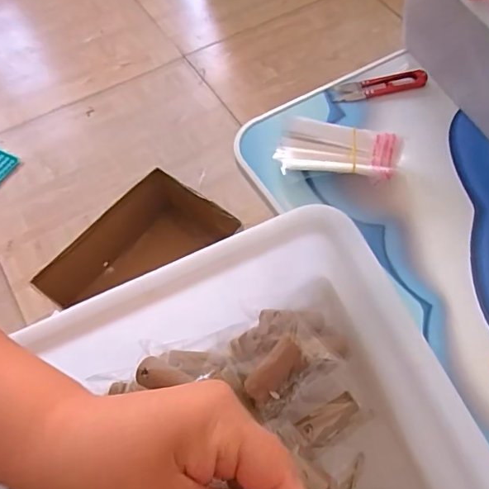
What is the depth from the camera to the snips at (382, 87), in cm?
48.7
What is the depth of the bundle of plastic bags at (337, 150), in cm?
42.6
